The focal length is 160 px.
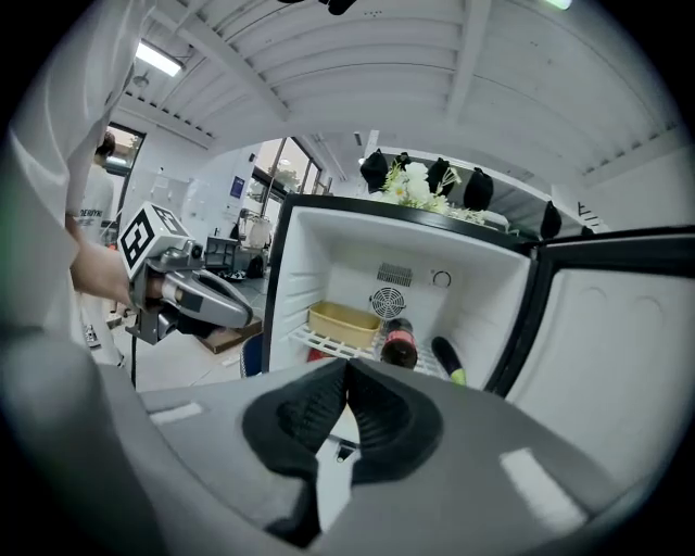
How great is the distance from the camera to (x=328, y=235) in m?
0.36

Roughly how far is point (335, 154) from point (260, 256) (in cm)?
418.4

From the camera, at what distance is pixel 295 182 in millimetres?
4994

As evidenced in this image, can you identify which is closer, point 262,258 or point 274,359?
point 274,359

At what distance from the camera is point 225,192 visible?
8.811 ft

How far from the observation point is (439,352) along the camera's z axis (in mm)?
319

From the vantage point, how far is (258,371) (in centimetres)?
49.1

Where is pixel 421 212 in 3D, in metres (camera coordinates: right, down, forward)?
(0.099, -0.087, 0.204)

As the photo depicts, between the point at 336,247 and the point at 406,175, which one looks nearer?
the point at 406,175

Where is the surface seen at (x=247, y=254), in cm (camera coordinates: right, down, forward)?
(-256.7, -53.8, 373.6)

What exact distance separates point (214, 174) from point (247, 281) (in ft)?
7.68

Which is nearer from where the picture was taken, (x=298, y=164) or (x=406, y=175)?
(x=406, y=175)

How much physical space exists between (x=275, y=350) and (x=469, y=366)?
36.5 centimetres

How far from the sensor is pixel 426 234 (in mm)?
216

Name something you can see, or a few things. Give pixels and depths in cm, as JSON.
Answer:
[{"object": "dark bottle", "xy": [399, 348], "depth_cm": 24.0}]

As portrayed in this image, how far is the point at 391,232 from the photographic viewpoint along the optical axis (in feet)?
0.85

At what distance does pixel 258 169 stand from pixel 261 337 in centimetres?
453.3

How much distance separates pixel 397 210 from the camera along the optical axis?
0.21 metres
